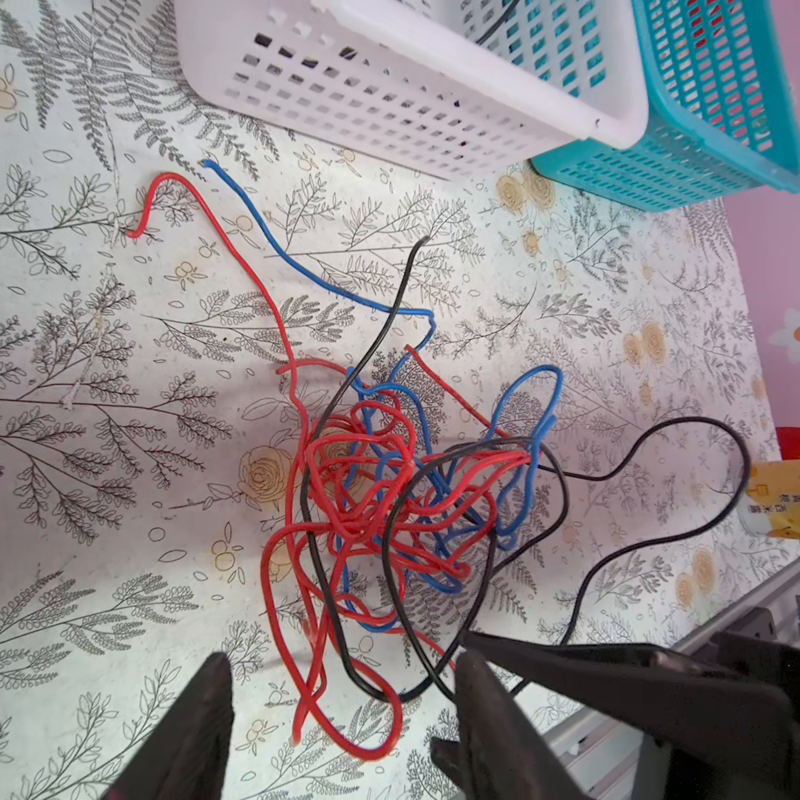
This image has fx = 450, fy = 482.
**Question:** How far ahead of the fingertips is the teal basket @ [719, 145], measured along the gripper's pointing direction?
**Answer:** ~270 mm

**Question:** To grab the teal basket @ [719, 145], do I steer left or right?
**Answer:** right

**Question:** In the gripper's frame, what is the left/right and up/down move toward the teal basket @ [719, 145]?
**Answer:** right: 246 mm; up: 107 mm

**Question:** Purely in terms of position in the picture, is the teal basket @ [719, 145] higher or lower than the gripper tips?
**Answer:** higher

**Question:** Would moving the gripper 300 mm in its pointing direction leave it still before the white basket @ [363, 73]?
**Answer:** no

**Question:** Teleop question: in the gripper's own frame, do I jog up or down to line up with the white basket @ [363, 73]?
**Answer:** up

